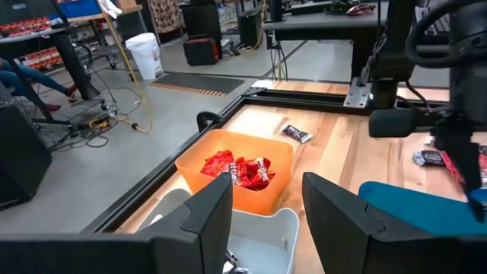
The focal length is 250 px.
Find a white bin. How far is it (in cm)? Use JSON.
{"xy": [142, 46], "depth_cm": 363.2}
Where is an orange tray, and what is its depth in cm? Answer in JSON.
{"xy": [247, 147], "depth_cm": 48.7}
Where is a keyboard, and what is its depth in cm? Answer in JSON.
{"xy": [437, 33], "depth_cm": 75.0}
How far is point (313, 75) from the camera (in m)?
3.17
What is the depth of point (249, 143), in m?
0.48
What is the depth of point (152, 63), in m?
3.85
